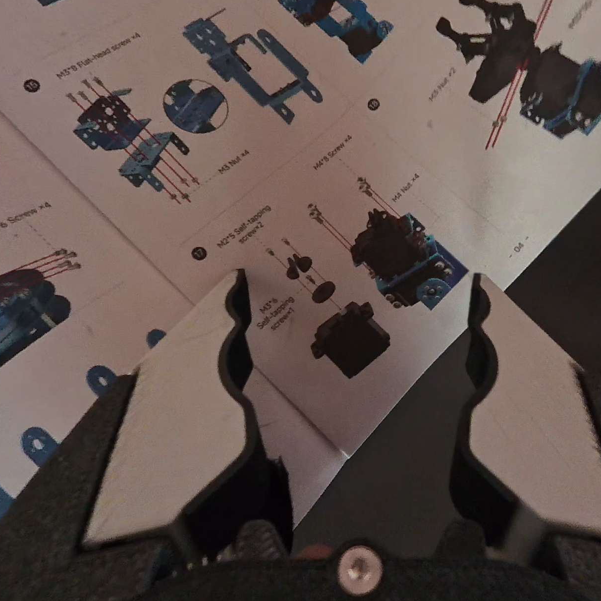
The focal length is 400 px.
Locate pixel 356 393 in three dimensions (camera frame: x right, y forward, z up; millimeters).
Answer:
(23, 150, -36)

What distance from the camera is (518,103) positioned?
18.4 centimetres

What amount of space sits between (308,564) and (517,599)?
26mm

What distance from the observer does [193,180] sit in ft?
0.540

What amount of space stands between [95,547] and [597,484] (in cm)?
7.8

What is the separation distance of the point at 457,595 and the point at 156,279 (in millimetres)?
136

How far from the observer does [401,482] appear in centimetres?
14.4

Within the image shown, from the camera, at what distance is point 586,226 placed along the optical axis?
172 millimetres

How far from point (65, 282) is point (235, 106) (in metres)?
0.093

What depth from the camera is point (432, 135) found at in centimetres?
17.7

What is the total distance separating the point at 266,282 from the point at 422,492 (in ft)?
0.327

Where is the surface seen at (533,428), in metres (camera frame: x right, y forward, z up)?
(0.045, 0.069, -0.024)

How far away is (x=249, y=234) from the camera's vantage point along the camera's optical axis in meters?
0.161

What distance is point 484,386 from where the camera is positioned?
8.6cm

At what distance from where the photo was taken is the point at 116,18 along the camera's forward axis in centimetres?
17.8

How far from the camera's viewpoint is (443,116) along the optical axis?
0.180 metres

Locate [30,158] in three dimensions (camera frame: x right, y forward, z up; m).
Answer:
(-0.092, 0.162, 0.050)
